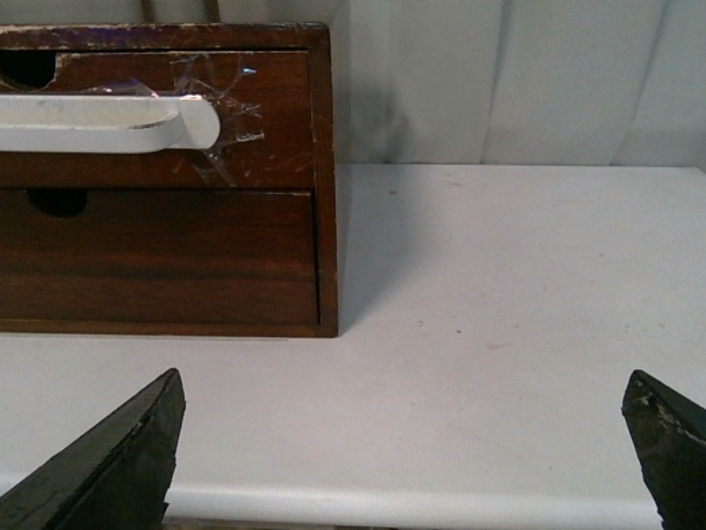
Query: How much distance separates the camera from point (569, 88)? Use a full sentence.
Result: Measured from the camera, point (569, 88) is 613 mm away.
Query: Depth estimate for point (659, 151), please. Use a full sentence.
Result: The picture puts point (659, 151) at a depth of 656 mm.
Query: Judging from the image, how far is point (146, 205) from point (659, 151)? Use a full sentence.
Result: Measured in 3D, the distance from point (146, 205) to point (659, 151) is 607 mm.
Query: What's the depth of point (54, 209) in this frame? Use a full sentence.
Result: In this image, the depth of point (54, 209) is roughly 350 mm.
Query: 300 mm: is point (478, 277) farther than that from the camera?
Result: yes
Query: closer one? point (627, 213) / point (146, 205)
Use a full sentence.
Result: Between point (627, 213) and point (146, 205), the one closer to the camera is point (146, 205).
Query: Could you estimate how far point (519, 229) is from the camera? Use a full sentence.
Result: In camera coordinates, point (519, 229) has a depth of 537 mm.
